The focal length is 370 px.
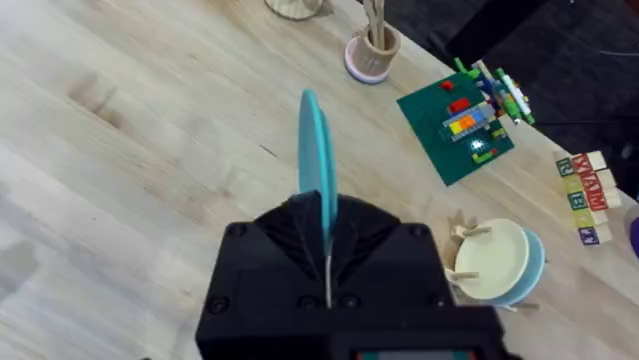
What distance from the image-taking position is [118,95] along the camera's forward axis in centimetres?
48.5

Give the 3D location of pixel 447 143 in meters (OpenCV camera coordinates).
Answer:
(0.202, -0.051, 0.595)

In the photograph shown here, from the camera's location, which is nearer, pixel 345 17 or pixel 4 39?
pixel 4 39

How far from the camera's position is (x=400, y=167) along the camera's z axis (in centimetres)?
56.5

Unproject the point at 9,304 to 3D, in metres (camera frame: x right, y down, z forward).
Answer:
(-0.343, 0.142, 0.398)

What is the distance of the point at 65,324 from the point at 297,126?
0.368 m

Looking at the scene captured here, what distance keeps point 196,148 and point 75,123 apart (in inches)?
5.87

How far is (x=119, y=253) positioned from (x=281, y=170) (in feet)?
0.736

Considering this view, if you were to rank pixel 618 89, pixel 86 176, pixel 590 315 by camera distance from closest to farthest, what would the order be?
pixel 86 176 < pixel 590 315 < pixel 618 89

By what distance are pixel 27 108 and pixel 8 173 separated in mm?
84

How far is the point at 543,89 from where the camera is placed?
186.6 centimetres

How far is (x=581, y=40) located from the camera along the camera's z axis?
2.041 metres

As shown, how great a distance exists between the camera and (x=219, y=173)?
0.492m

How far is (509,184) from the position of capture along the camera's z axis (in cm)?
61.0

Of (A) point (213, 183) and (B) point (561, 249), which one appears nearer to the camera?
(A) point (213, 183)

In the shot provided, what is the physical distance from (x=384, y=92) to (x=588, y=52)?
2058mm

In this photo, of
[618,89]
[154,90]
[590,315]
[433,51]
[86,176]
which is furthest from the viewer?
[618,89]

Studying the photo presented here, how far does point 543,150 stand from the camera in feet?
2.126

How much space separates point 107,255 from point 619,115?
2.422 metres

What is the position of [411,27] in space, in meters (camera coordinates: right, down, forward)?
(0.408, -0.684, 1.697)

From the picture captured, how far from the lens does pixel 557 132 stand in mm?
1814

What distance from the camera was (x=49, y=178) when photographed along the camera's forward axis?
43.9cm

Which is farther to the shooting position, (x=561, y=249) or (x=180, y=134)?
(x=561, y=249)
